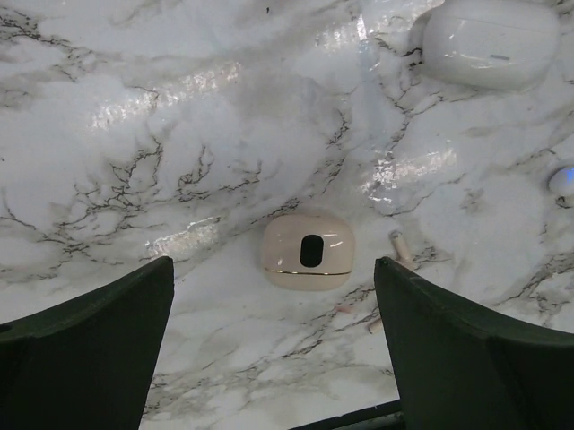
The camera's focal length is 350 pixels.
The true width of the beige charging case is 0.052 m.
The distance from the camera to the beige charging case is 0.193 m.
